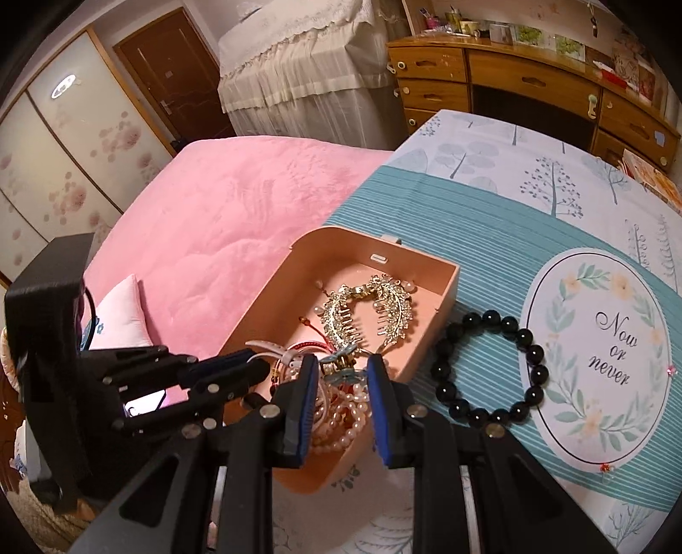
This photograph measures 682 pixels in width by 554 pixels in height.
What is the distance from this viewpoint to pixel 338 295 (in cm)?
21.9

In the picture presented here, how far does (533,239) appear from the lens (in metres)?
0.196

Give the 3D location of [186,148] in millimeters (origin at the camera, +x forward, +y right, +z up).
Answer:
(1288, -1016, 954)

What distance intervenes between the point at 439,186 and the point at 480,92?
839mm

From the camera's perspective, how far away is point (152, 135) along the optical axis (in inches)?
59.79

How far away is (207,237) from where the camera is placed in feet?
1.959

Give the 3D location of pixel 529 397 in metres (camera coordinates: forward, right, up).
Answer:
(0.132, 0.127, -0.070)

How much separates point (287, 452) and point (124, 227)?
1.609 metres

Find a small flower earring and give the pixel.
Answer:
[343, 365]

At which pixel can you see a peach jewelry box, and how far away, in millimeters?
(448, 294), 156 millimeters

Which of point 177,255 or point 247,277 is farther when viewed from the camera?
point 177,255

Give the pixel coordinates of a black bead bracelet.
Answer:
[490, 367]

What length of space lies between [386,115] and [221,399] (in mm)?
1291

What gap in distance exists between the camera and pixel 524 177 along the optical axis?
0.768 ft

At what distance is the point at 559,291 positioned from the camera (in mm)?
165

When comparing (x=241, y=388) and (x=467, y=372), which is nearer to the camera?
(x=241, y=388)

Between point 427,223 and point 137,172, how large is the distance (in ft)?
8.305

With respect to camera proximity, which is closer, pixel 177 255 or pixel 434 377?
pixel 434 377

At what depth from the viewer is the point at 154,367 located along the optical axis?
129 mm

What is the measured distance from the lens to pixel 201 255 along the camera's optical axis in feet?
1.863

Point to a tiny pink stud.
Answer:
(672,370)

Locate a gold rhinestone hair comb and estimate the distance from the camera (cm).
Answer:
(395, 307), 19.7 cm
